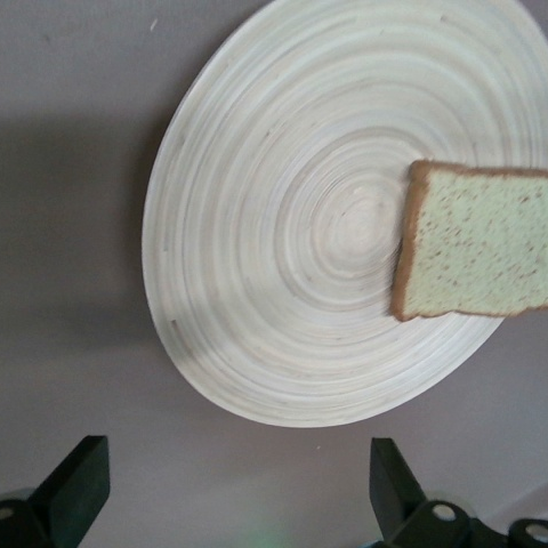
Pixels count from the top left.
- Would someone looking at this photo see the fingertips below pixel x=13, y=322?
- yes
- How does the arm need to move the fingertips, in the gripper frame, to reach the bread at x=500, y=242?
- 6.8 in to the right, 2.9 in up, 5.9 in forward
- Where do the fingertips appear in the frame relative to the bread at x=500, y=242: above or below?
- below
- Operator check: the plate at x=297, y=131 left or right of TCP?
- right
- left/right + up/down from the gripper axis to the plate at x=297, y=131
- 1.0 in to the right, 5.4 in up
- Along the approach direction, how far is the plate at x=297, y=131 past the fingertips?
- 3.9 in
